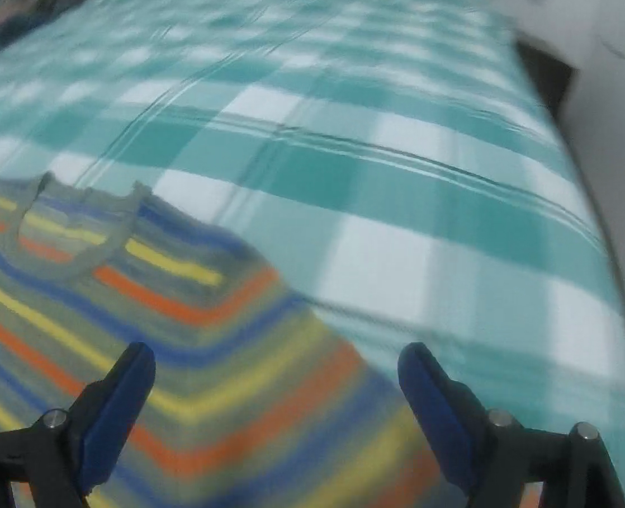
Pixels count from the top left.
1. Let me know the depth of the point at [443, 77].
47.2 cm
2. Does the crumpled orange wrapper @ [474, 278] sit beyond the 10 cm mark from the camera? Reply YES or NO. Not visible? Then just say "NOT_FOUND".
NOT_FOUND
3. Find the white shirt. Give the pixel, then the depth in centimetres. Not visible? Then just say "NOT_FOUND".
NOT_FOUND
4. Could you estimate how far the shirt @ [113, 333] is from the camera? Not visible? Then just say "NOT_FOUND".
19.4 cm
